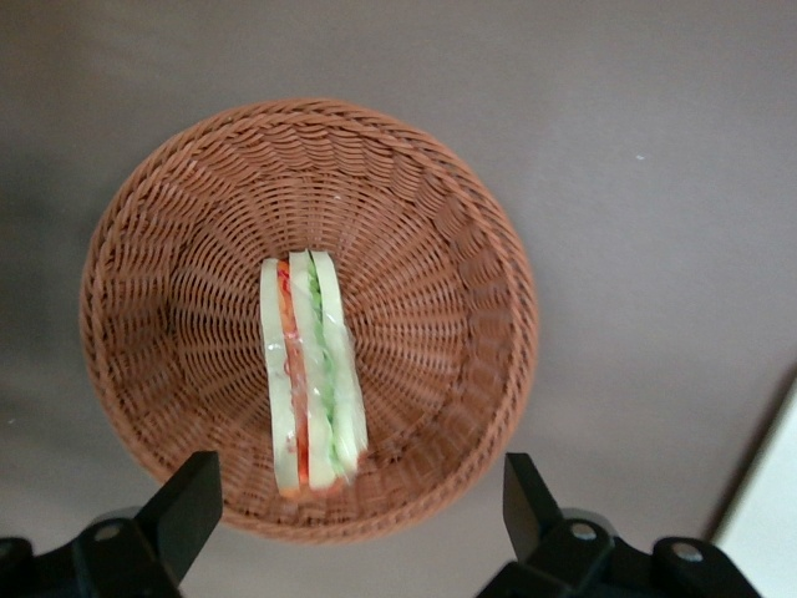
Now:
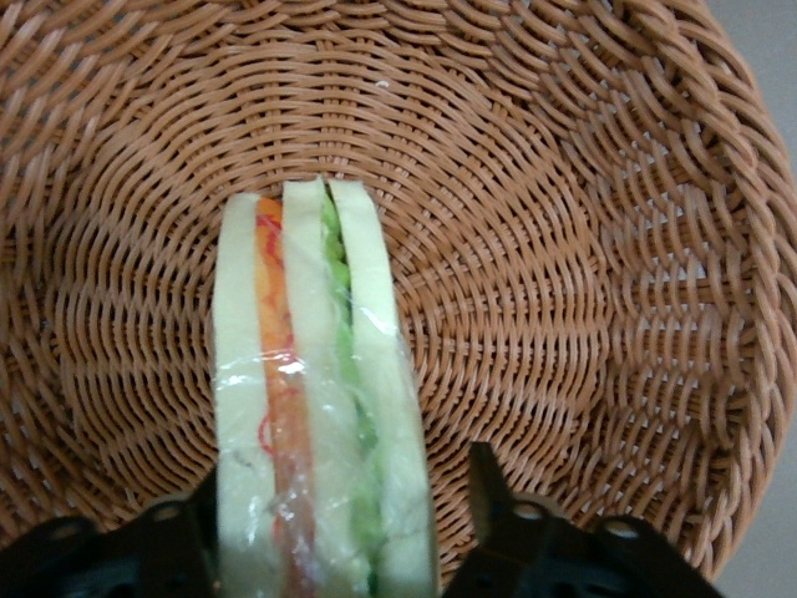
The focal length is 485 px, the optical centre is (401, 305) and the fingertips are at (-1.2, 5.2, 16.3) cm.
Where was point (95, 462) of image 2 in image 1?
[197, 398]
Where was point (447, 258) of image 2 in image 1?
[374, 285]
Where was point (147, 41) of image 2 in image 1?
[219, 185]
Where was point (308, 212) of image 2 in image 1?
[301, 268]
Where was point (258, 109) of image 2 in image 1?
[275, 214]
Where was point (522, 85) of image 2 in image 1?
[408, 195]
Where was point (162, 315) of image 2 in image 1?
[231, 319]
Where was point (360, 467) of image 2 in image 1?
[324, 381]
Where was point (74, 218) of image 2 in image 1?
[183, 270]
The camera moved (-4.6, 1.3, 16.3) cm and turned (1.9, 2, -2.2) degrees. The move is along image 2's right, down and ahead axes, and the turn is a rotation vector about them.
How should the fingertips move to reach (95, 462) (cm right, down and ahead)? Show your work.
Same point in image 1: (197, 398)
Lens distortion: small
Without the rotation = (197, 398) rotated by (-1.9, -2, 2.2) degrees = (171, 408)
Parallax in x = 171 - 95 = 76 px
Pixels from centre = 171 - 401 = -230 px
Depth = (focal length * move right - pixels from centre * move ahead) / parallax = (485 * (-4.6) - (-230) * 16.3) / 76 = (-2231 - (-3749)) / 76 = 1518 / 76 = 20.0 cm
Right of the camera: about -12.8 cm
Down from the camera: about 6.6 cm
From the fingertips = (right, down, depth) - fingertips = (-12.8, 6.6, 20.0) - (-1.2, 5.2, 16.3) = (-11.6, 1.4, 3.7) cm
Would closing now pinch that exact spot? no
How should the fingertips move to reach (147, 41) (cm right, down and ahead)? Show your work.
Same point in image 1: (219, 185)
Lens distortion: small
Without the rotation = (219, 185) rotated by (-1.9, -2, 2.2) degrees = (205, 193)
Parallax in y = 193 - 41 = 152 px
Pixels from centre = 193 - 305 = -112 px
Depth = (focal length * move down - pixels from centre * move ahead) / parallax = (485 * 1.3 - (-112) * 16.3) / 152 = (630.5 - (-1825.6)) / 152 = 2456.1 / 152 = 16.2 cm
Right of the camera = (x - centre x) * depth / focal length = (147 - 401) * 16.2 / 485 = -8.5 cm
Down from the camera = (y - centre y) * depth / focal length = (41 - 305) * 16.2 / 485 = -8.8 cm
From the fingertips = (right, down, depth) - fingertips = (-8.5, -8.8, 16.2) - (-1.2, 5.2, 16.3) = (-7.3, -14.0, -0.1) cm
Would closing now pinch that exact spot? no
